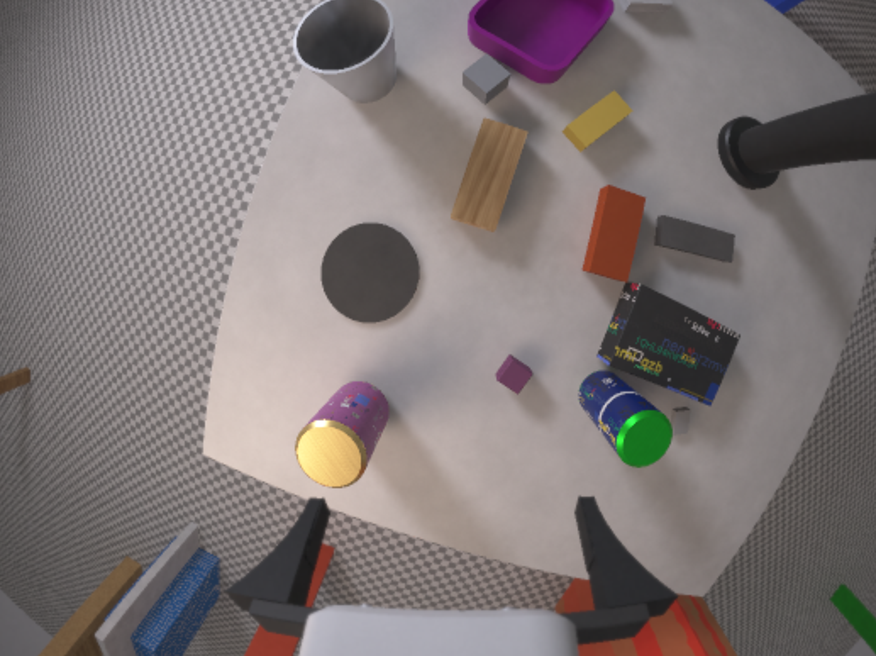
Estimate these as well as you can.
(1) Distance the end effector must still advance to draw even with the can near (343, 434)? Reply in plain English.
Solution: For the fingertips to be even with the can near (343, 434), the arm must advance 15.5cm.
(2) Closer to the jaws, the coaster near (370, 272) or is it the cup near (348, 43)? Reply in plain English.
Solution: When the coaster near (370, 272) and the cup near (348, 43) are compared by distance to the fingertips, the closer is the coaster.
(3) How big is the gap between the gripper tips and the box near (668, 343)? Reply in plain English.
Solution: From the end effector fingertips to the box near (668, 343) it is 33.8cm.
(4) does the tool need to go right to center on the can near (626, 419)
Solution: Yes
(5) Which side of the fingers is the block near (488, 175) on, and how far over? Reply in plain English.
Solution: Laterally, the block near (488, 175) lies away from the gripper tips by 2.5cm to the right.
